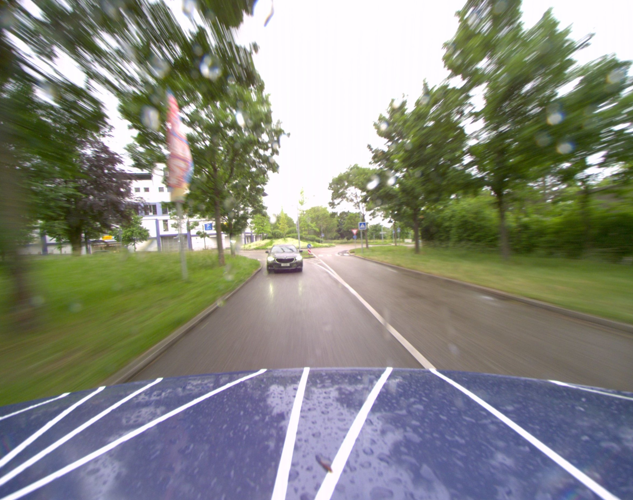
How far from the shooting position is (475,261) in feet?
38.6

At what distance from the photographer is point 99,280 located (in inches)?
321

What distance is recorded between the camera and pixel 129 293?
6825 millimetres

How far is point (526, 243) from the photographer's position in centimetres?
1741

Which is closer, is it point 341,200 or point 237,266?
point 237,266

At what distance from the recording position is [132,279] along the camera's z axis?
7.69 meters

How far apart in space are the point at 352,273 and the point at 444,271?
4.02 m

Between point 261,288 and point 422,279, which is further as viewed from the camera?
point 422,279

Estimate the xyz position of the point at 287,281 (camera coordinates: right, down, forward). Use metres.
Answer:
(-1.26, 1.34, 10.43)

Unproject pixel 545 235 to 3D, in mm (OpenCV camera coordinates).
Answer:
(14849, -991, 16523)

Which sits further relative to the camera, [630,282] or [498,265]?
[498,265]

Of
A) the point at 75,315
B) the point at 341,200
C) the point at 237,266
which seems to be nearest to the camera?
the point at 75,315

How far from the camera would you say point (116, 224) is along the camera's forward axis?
73.6ft

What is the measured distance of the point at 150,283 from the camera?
25.4 ft

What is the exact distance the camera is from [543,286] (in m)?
6.58

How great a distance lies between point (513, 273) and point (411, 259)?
22.2 feet

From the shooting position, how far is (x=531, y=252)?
17301 millimetres

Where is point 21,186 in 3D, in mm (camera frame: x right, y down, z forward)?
(-18548, -3991, 14593)

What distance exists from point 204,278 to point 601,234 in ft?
68.1

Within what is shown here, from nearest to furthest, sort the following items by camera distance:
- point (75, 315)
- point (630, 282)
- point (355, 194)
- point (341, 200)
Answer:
1. point (75, 315)
2. point (630, 282)
3. point (341, 200)
4. point (355, 194)

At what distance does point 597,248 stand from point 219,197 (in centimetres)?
2081

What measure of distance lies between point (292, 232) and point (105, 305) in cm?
4459

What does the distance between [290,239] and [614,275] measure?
39.9m
